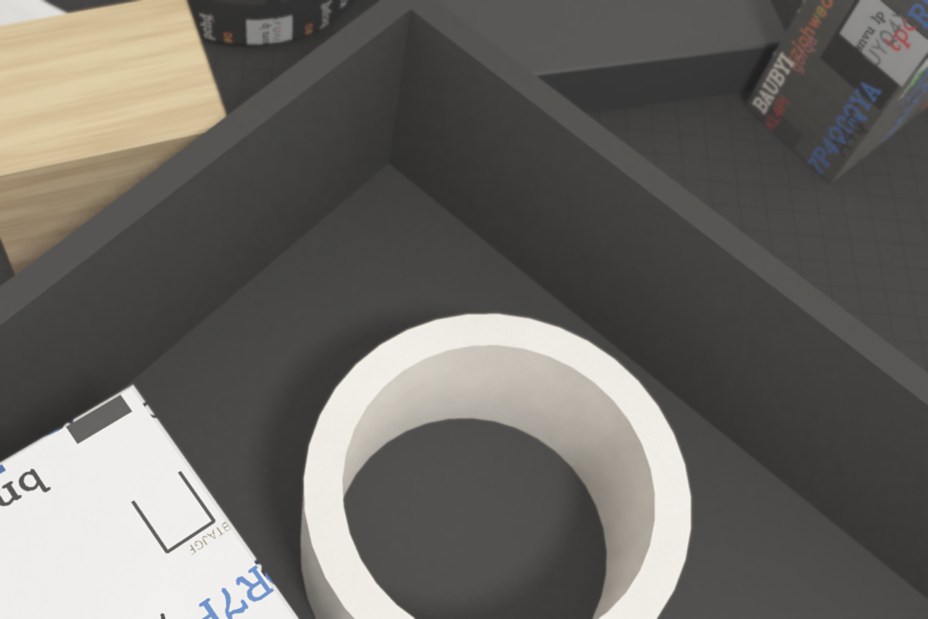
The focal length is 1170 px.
If I'm looking through this camera, how far away is point (98,466) (cm)? Roughly is fine. Answer in a sentence.
It's roughly 24 cm from the lens.
Guess how far point (779,283) is from the lens. Measure in cm. Roughly is fine. Answer in a sentence.
It's roughly 29 cm from the lens.
What is the direct line distance between point (40,435) and point (842,585) (cm)? Roughly is fine. Tell me briefly.
Best guess: 22 cm.
Report the depth value at point (773,266). Measure in cm. Roughly is fine. Answer in a sentence.
Its depth is about 29 cm.
What's the z-distance of point (849,468) from the camera (cm)? Roughly is fine. Answer in a sentence.
That's 32 cm.
